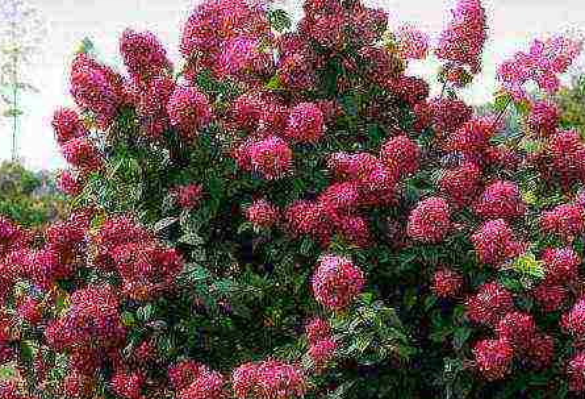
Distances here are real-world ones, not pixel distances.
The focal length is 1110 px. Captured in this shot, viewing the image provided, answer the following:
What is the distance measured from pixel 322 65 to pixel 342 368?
1308 millimetres

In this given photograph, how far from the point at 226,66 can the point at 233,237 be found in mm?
749

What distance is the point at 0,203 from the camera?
23.5 metres

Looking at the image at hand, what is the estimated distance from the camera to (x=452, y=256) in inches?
160

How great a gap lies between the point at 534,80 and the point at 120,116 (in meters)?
1.84

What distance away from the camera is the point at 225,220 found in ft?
14.3

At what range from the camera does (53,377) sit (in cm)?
483

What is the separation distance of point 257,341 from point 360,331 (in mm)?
591

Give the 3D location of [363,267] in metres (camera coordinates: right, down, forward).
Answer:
(0.26, 0.25, 4.05)

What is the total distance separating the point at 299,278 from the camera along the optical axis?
413 cm

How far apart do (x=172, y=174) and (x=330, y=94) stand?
750 mm

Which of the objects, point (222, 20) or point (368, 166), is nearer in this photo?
point (368, 166)

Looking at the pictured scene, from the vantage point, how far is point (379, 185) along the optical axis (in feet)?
13.3

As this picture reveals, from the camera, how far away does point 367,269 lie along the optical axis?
13.3 feet

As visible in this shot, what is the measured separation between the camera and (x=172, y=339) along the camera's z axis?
416cm

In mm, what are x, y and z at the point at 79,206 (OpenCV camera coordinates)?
(-937, 28, 4924)

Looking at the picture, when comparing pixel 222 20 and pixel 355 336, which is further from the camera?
pixel 222 20

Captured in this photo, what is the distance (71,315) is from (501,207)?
5.37ft

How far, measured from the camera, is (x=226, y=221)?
436 cm

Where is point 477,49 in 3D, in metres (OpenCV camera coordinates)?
(0.83, -0.67, 4.91)
